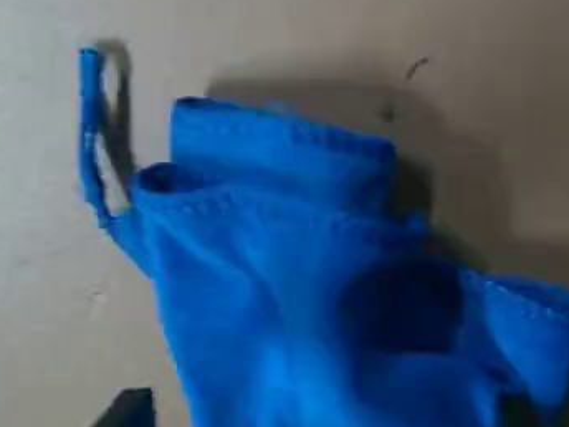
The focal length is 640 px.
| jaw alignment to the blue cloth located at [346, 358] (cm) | 0 right, 1 up |
